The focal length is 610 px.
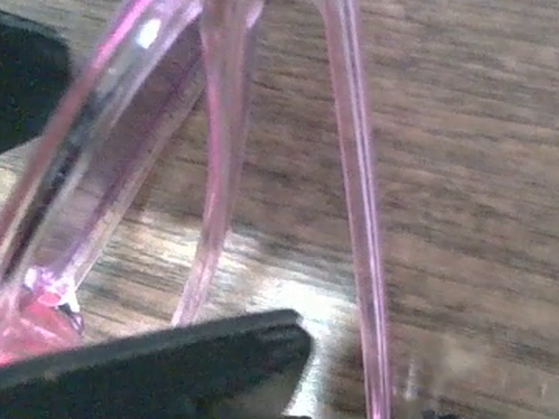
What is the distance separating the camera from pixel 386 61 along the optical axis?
8.8 centimetres

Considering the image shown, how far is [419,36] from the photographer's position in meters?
0.085

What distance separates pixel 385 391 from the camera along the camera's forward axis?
3.77 inches

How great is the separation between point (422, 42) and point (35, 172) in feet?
0.231

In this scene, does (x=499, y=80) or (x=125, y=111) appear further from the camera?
(x=125, y=111)

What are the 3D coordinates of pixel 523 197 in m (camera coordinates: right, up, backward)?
(0.035, 0.002, -0.083)

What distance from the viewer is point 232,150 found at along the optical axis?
0.325 feet

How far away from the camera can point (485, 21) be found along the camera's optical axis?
8.2cm

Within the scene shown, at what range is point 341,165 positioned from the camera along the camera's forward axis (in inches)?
3.65

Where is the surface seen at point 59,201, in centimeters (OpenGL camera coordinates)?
(-3.8, 0.1, -11.2)

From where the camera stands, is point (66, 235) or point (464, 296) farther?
point (66, 235)

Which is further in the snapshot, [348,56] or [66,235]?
[66,235]

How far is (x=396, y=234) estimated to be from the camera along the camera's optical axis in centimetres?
9.1

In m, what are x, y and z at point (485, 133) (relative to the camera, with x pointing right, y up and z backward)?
(0.029, 0.011, -0.084)

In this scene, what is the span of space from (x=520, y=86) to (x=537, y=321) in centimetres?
3.4

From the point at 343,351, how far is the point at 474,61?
4.9 centimetres

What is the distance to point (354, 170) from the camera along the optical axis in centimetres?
9.2

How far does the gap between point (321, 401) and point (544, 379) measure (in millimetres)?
36

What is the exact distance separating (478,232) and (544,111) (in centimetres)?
1.9

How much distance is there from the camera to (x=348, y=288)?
0.313 ft
